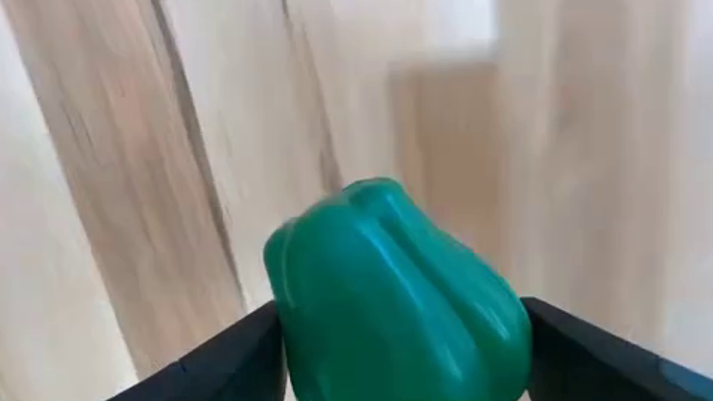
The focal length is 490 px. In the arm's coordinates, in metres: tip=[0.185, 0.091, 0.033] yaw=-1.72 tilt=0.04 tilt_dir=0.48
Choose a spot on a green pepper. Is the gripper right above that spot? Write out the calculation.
Green pepper: at (399, 344)
Where the gripper would land: (411, 319)
Offset right in the image ≈ -0.004 m
Offset up in the image ≈ 0.007 m (measured in the arm's xy plane; from this camera angle, the point appears below the landing spot)
Image right, in the arm's axes = (cos(yaw), sin(yaw)) = (cos(-1.72), sin(-1.72)) = (-0.149, -0.989)
Image up, in the arm's axes = (-sin(yaw), cos(yaw)) = (0.989, -0.149)
Move = offset right * image right + offset up * image up = -0.004 * (-0.149, -0.989) + 0.007 * (0.989, -0.149) = (0.008, 0.003) m
Target = tip + move = (0.185, 0.091) + (0.008, 0.003) = (0.193, 0.094) m
Distance to move = sqrt(0.008^2 + 0.003^2) = 0.009 m
Lined up (within 0.02 m)? 0.009 < 0.02, so yes
